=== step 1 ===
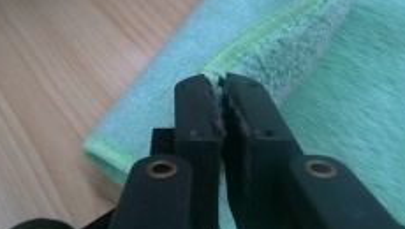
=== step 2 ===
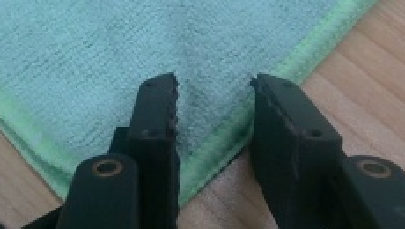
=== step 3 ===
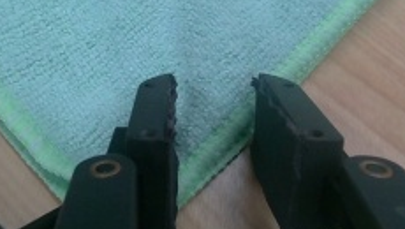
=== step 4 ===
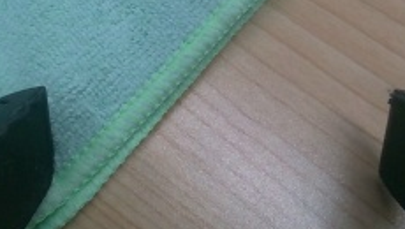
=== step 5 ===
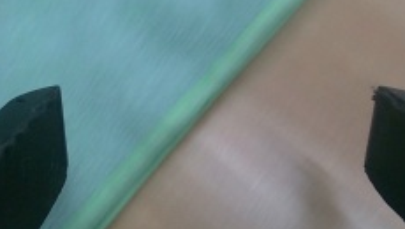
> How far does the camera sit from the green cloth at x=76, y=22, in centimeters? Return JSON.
{"value_cm": 15.0}
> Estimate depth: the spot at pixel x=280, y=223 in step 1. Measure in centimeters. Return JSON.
{"value_cm": 7.8}
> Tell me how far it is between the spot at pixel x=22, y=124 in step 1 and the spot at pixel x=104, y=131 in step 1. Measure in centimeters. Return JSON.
{"value_cm": 4.4}
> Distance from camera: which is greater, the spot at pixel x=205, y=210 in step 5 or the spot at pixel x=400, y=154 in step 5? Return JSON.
{"value": "spot at pixel x=205, y=210 in step 5"}
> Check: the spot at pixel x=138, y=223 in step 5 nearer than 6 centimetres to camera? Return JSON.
{"value": false}
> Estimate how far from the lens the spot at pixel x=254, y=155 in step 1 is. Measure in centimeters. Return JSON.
{"value_cm": 7.6}
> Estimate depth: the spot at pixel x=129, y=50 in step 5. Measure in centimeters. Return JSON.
{"value_cm": 14.5}
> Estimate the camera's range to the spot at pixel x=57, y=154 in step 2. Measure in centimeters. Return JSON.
{"value_cm": 9.4}
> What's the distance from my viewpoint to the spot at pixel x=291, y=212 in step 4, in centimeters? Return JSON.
{"value_cm": 9.9}
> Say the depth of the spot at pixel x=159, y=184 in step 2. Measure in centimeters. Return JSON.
{"value_cm": 7.4}
